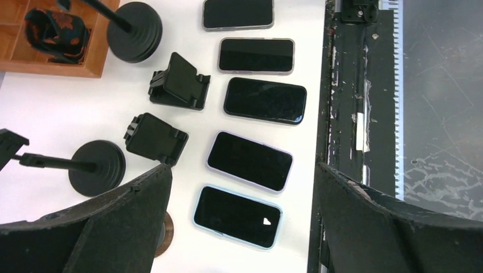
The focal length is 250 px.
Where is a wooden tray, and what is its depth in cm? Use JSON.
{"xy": [20, 59], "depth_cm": 52.0}
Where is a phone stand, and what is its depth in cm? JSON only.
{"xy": [178, 87], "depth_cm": 42.4}
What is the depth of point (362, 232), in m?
0.088
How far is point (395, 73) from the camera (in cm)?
45.4
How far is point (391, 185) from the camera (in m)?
0.415
